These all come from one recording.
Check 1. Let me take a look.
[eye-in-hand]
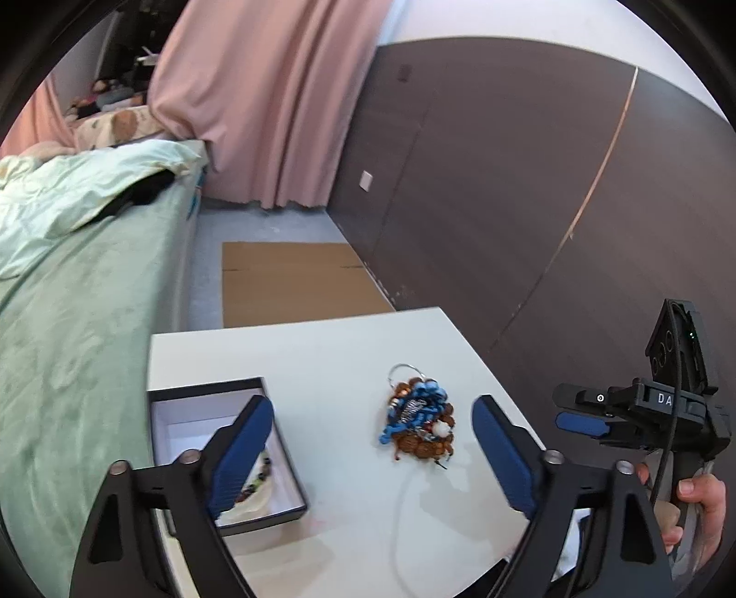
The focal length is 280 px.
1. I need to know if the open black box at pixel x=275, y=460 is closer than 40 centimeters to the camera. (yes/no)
Yes.
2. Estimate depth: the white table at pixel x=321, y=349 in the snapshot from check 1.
34.5 centimeters.
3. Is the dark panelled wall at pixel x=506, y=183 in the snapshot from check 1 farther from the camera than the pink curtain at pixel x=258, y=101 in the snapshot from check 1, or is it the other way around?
The pink curtain.
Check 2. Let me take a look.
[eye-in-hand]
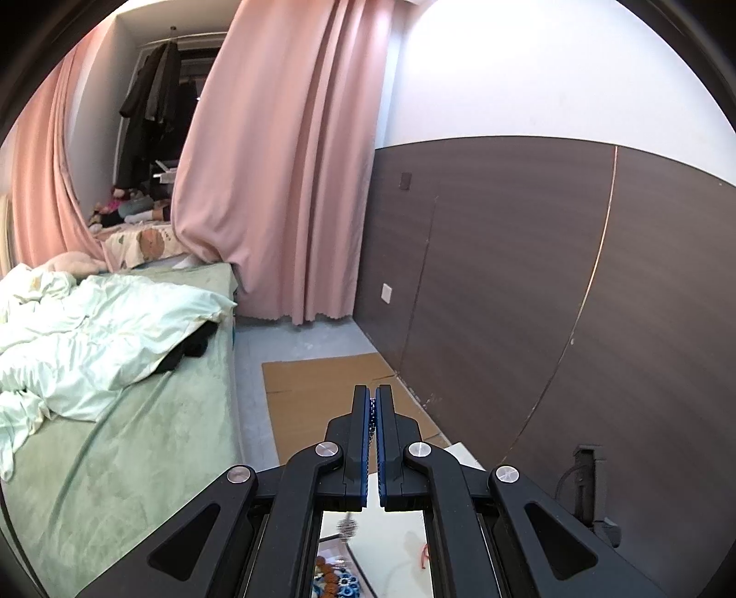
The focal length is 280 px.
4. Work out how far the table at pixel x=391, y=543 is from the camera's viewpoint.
34.3 centimeters.
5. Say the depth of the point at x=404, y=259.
138.4 centimeters.
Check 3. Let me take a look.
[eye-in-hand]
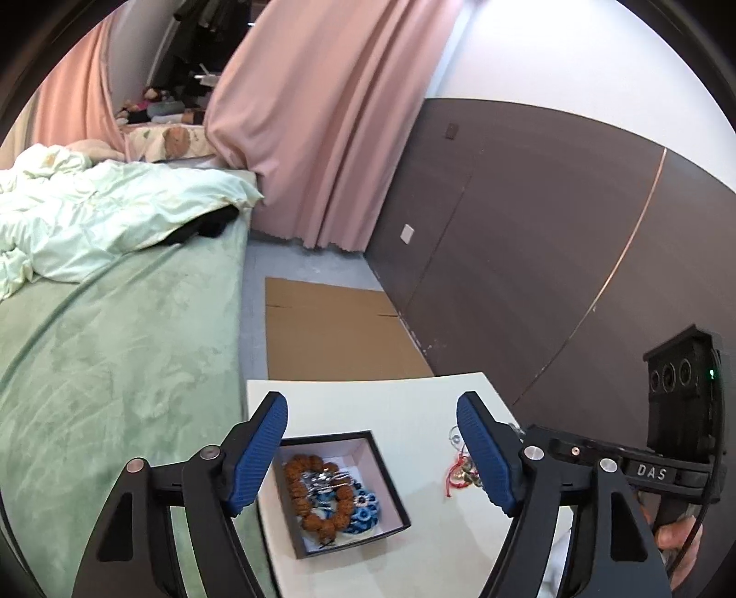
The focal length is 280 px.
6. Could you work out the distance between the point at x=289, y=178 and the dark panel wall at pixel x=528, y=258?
125.5 centimeters.
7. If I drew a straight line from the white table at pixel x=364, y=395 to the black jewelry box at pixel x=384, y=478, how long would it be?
16.1 centimeters.
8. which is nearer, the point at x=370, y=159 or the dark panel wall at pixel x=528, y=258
The dark panel wall at pixel x=528, y=258.
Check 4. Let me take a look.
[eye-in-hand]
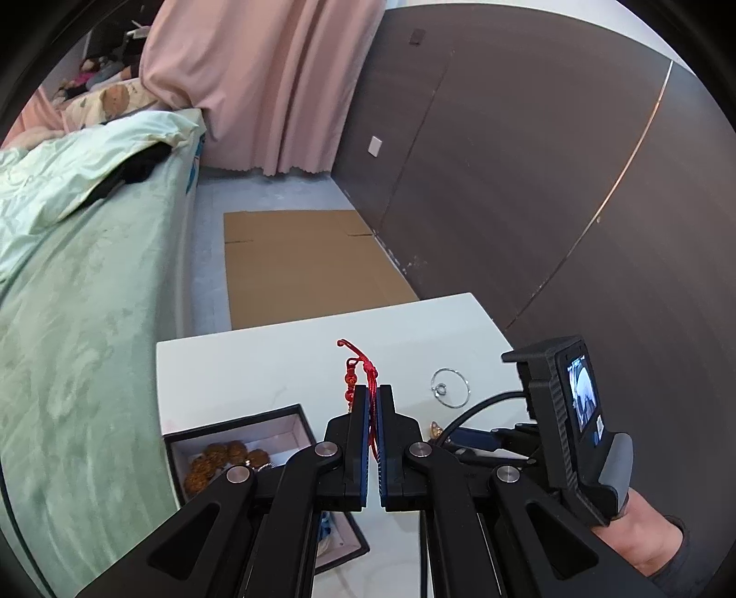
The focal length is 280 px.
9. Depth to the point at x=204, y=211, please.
108.9 centimeters.
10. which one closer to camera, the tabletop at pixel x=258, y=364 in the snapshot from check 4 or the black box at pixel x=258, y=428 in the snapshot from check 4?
The black box.
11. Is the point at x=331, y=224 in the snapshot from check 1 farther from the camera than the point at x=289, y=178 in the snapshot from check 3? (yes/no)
Yes.
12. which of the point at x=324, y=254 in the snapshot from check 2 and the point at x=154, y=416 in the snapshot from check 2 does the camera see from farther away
The point at x=324, y=254 in the snapshot from check 2.
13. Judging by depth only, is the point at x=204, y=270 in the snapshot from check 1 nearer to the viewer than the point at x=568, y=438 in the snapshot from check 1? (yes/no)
No.
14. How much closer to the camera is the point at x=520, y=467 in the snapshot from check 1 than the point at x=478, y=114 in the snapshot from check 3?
92.0 centimeters.
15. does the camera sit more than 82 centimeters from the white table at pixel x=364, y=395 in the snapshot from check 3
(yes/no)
No.
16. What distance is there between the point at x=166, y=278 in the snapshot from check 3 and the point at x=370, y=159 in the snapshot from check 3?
138.3 centimeters.
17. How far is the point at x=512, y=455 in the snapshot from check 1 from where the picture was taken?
7.4 centimeters.
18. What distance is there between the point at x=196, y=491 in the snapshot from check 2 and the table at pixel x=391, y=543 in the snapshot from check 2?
33.4 centimeters.
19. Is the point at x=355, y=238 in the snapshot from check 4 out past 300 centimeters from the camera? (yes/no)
No.
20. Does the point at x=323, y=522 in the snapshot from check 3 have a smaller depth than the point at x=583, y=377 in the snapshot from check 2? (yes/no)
Yes.
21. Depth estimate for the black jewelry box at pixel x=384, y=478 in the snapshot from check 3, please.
25.6 centimeters.
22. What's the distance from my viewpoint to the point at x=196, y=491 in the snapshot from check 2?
35.0 centimeters.
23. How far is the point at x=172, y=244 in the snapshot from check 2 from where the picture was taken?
132.3 centimeters.
